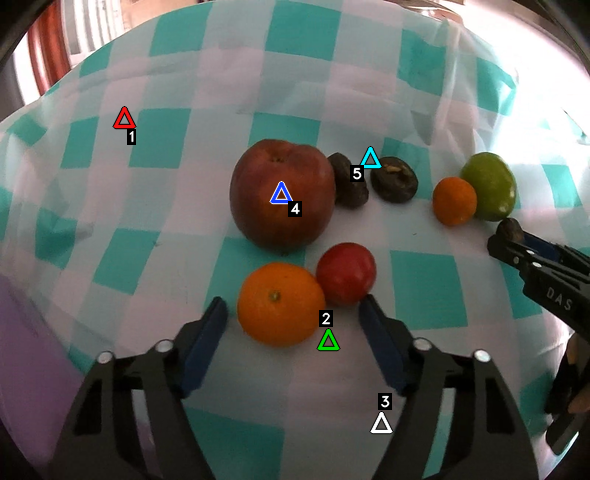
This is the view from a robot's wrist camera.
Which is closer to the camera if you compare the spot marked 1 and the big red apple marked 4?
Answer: The big red apple marked 4, by the look of it.
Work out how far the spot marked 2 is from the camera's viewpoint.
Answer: Its depth is about 110 mm.
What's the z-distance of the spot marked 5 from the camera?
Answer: Depth: 185 mm.
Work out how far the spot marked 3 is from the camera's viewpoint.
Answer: Somewhere near 81 mm.
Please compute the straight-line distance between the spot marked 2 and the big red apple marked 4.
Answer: That's roughly 79 mm.
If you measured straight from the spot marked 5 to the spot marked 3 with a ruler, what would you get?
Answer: That's roughly 197 mm.
